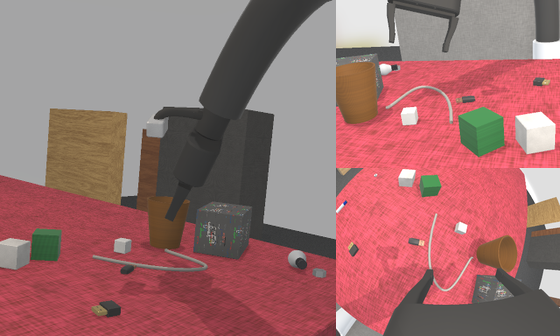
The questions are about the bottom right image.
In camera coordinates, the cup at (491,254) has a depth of 19.3 centimeters.
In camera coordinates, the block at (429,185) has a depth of 17.9 centimeters.
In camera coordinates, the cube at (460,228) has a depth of 22.3 centimeters.
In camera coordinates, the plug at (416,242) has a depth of 19.9 centimeters.
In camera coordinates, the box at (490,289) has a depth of 20.1 centimeters.
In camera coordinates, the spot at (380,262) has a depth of 17.6 centimeters.
